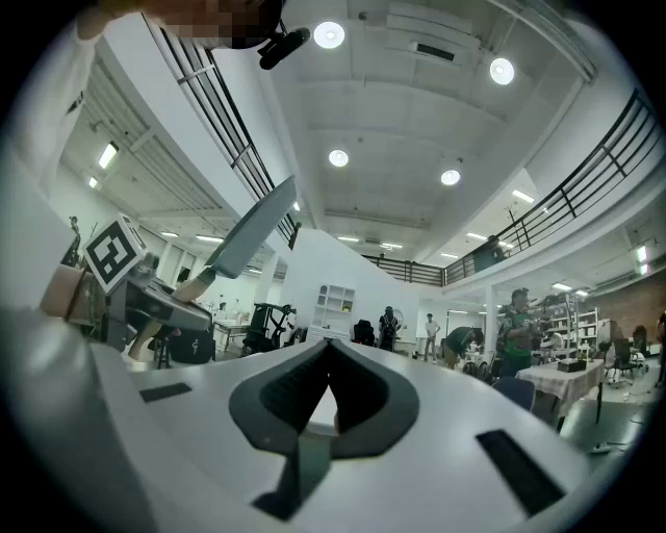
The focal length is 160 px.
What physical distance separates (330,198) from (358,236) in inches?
121.97

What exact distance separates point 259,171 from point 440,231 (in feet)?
22.327

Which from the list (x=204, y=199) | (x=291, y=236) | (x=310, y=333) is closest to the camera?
(x=204, y=199)

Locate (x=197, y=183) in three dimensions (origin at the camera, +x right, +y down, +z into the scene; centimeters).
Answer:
(-229.2, -135.7, 198.2)

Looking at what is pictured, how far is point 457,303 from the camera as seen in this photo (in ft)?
18.222

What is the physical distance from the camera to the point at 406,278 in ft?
18.760

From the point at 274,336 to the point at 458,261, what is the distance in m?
6.106

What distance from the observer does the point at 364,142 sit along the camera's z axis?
3.933m

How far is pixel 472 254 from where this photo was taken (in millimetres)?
4062

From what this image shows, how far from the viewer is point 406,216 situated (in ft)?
21.345

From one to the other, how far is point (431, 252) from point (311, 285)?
19.788ft

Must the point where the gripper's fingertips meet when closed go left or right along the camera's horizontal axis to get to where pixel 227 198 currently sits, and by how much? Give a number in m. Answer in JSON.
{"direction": "left", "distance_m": 1.659}

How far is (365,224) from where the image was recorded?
7.625 m

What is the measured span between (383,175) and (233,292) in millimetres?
7489

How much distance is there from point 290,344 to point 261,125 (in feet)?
16.588

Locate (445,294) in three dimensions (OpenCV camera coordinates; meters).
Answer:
(4.202, 1.116, 5.094)

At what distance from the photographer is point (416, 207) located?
5832 millimetres

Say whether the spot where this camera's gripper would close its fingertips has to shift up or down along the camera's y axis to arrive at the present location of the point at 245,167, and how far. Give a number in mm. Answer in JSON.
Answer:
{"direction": "up", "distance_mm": 1882}

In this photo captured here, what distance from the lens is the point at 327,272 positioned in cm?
436.3

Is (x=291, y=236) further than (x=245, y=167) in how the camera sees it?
Yes

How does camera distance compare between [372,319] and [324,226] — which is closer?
[372,319]

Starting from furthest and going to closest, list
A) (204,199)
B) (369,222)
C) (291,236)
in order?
(369,222)
(291,236)
(204,199)

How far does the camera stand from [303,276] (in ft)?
14.327

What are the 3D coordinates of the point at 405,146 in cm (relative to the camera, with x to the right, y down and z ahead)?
(209.5, -343.8, 371.3)

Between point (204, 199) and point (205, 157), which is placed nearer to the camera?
point (205, 157)

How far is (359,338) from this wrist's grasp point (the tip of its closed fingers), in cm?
401.7

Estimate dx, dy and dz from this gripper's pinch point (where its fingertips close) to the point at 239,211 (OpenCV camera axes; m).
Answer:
(-1.613, -0.962, 2.315)
